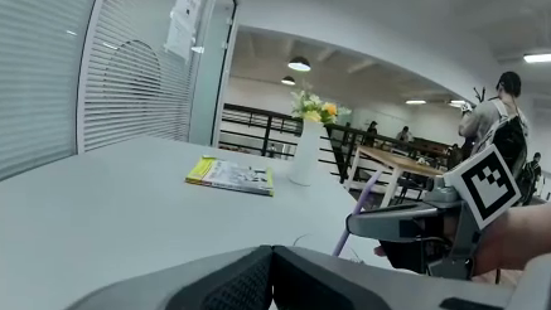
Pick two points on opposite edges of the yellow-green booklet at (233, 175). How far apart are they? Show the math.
Real size: about 25.7 cm
Edges: (193, 169), (272, 182)
Size in the image = sqrt((272 - 193)^2 + (182 - 169)^2) = 80 px
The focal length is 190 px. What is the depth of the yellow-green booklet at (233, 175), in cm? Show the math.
Distance = focal length * real size / size in the image = 190 * 25.7 / 80 = 61.0 cm
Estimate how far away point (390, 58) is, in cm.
245.9
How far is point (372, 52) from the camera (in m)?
2.446
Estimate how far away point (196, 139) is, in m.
1.987
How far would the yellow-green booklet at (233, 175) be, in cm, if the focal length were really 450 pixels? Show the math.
Distance = focal length * real size / size in the image = 450 * 25.7 / 80 = 144.6 cm
